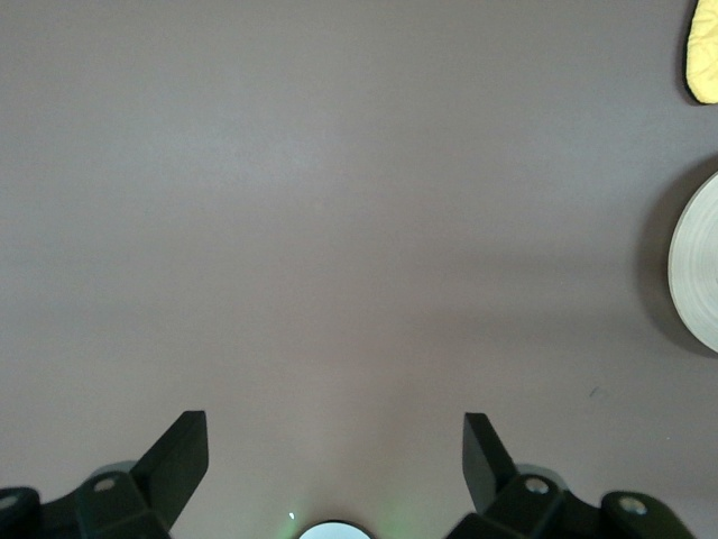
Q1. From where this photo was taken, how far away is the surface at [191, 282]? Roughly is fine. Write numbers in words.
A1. sixty-five centimetres

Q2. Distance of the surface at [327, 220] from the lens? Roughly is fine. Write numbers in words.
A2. sixty-two centimetres

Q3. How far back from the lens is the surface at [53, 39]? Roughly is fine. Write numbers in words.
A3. sixty centimetres

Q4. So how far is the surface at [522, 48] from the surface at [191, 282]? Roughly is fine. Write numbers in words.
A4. fifty-seven centimetres

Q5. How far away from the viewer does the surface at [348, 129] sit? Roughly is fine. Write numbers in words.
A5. sixty centimetres

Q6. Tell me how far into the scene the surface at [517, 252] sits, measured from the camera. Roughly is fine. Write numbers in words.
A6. sixty-two centimetres

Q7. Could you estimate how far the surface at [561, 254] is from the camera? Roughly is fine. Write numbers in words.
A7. sixty-two centimetres

